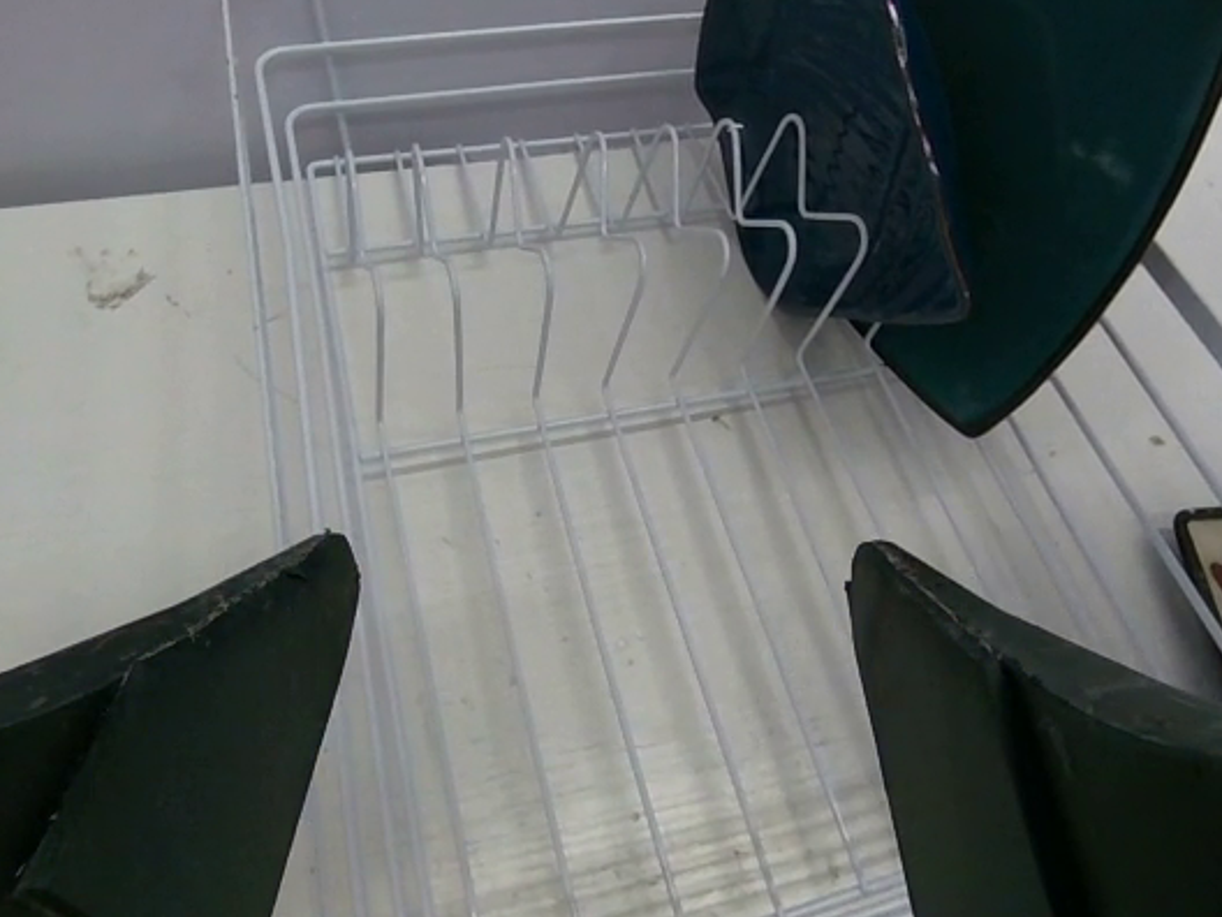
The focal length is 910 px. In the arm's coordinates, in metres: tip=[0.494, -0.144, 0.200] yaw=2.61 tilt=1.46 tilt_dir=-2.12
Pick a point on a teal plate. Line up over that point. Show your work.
Teal plate: at (1081, 19)
Where the gripper would land: (537, 802)
Gap right in the picture ≈ 0.151 m
Gap up in the picture ≈ 0.205 m
Picture right, in the arm's axes = (cos(yaw), sin(yaw)) = (cos(2.61), sin(2.61)) = (-0.862, 0.507)
Picture up, in the arm's axes = (-sin(yaw), cos(yaw)) = (-0.507, -0.862)
Move = gap right × picture right + gap up × picture up = 0.151 × (-0.862, 0.507) + 0.205 × (-0.507, -0.862) = (-0.234, -0.100) m
Target = tip + move = (0.494, -0.144) + (-0.234, -0.100) = (0.260, -0.244) m
Length of the move = √((-0.234)² + (-0.100)²) = 0.254 m
Already lined up (within 0.02 m)? 0.254 ≥ 0.02, so no
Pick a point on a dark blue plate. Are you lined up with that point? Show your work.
Dark blue plate: at (804, 33)
Where the gripper would land: (537, 802)
Gap right in the picture ≈ 0.082 m
Gap up in the picture ≈ 0.264 m
Picture right, in the arm's axes = (cos(yaw), sin(yaw)) = (cos(2.61), sin(2.61)) = (-0.862, 0.507)
Picture up, in the arm's axes = (-sin(yaw), cos(yaw)) = (-0.507, -0.862)
Move = gap right × picture right + gap up × picture up = 0.082 × (-0.862, 0.507) + 0.264 × (-0.507, -0.862) = (-0.205, -0.186) m
Target = tip + move = (0.494, -0.144) + (-0.205, -0.186) = (0.289, -0.330) m
Length of the move = √((-0.205)² + (-0.186)²) = 0.277 m
Lined up (within 0.02 m)? 0.277 ≥ 0.02, so no
